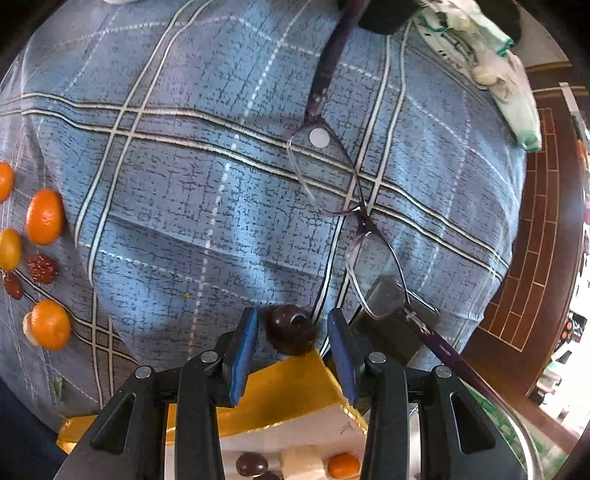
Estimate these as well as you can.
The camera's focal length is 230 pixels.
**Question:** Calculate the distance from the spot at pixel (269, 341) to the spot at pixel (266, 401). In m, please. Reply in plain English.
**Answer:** distance from the spot at pixel (269, 341) to the spot at pixel (266, 401) is roughly 0.038 m

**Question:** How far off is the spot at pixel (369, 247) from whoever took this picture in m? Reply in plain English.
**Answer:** The spot at pixel (369, 247) lies at roughly 0.128 m from the camera.

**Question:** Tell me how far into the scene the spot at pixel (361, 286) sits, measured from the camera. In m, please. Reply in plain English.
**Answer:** The spot at pixel (361, 286) appears at a camera distance of 0.131 m.

